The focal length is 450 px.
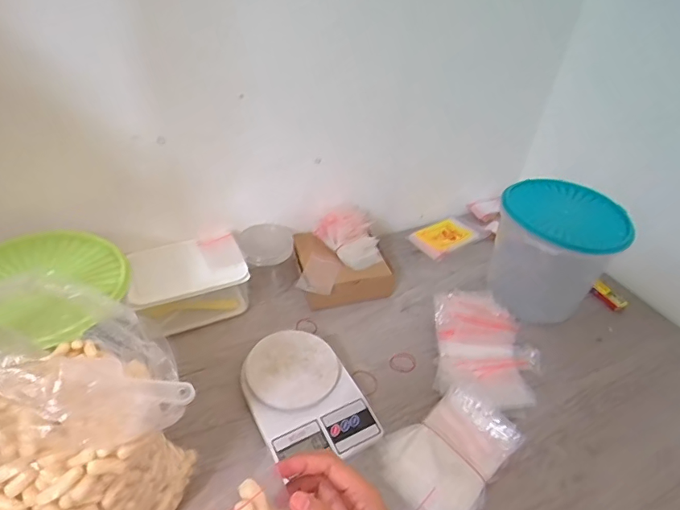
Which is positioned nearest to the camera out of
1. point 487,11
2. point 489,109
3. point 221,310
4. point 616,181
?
point 221,310

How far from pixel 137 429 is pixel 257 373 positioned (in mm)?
270

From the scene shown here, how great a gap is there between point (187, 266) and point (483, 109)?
979 millimetres

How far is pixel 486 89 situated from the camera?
1275mm

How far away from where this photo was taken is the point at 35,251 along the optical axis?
0.611 m

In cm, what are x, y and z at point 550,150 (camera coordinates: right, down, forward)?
(51.3, -25.5, 110.6)

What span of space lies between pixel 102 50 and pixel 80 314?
13.25 inches

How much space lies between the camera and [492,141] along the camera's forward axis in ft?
4.393

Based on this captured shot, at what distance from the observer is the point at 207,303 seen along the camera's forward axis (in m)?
0.782

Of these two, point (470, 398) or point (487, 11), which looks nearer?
point (470, 398)

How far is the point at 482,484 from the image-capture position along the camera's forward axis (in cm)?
57.0

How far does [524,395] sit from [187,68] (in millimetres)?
672

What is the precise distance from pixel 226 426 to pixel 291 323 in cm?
21.1

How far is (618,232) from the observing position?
29.70 inches

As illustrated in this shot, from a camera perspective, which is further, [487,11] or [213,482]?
[487,11]

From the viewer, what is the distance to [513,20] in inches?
41.34

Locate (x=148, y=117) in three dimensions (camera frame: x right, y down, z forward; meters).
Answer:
(-0.264, -0.189, 0.627)

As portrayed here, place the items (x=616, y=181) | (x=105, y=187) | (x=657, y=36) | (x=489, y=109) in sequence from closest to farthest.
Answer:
(x=657, y=36) → (x=105, y=187) → (x=616, y=181) → (x=489, y=109)

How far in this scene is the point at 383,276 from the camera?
810 millimetres

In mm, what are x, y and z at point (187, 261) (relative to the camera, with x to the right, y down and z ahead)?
(-256, 10, 759)

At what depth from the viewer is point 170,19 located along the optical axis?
22.45 inches

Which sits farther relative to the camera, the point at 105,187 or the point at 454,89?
the point at 454,89

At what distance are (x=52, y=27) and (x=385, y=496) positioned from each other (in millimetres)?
715
